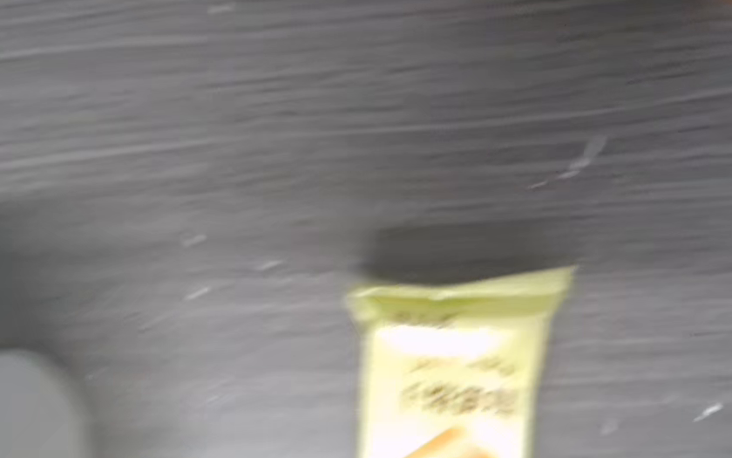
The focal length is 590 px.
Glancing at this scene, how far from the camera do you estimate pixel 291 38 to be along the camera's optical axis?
0.534 feet

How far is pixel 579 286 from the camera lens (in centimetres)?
15.8

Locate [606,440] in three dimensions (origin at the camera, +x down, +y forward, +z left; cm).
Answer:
(5.5, 15.9, -6.7)

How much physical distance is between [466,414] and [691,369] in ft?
0.204

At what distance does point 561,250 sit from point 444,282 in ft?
0.104

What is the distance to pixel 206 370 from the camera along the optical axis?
0.169 meters

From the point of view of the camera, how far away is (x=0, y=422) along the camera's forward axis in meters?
0.138

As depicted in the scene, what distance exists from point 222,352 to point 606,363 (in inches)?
4.24

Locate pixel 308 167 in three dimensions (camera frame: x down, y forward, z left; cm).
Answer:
(-1.4, 16.4, 1.6)

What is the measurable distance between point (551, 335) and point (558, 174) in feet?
0.131

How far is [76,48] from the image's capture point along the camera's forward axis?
0.168m

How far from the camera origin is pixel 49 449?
151 millimetres

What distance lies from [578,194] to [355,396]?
0.079 meters

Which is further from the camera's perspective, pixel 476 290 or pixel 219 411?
pixel 219 411

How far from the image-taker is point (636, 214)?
0.512 feet

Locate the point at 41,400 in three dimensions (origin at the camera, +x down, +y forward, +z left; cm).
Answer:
(4.5, 15.6, 9.0)

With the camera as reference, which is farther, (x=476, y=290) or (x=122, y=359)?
(x=122, y=359)

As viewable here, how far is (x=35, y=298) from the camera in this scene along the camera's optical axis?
0.566 feet

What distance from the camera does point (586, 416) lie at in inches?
6.26

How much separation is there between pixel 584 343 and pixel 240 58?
0.118 m
